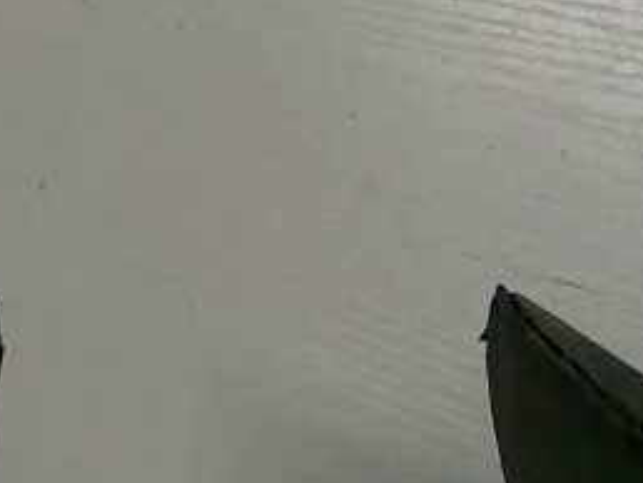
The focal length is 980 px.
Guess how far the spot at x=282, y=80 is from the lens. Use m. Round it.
0.29m
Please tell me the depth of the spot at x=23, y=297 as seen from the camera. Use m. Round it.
0.32m
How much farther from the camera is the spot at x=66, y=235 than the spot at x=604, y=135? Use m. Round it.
0.06m
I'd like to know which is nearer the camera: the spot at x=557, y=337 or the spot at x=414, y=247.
The spot at x=557, y=337
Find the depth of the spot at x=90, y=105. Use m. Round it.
0.31m
